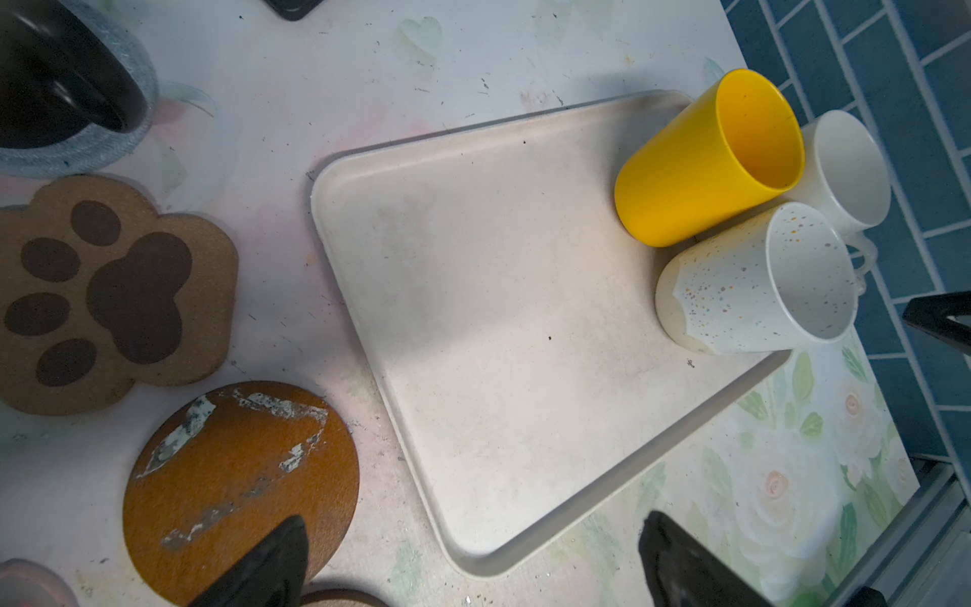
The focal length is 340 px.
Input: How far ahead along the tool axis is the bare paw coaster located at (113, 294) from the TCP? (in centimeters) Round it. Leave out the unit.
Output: 11
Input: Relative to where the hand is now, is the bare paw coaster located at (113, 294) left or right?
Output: left
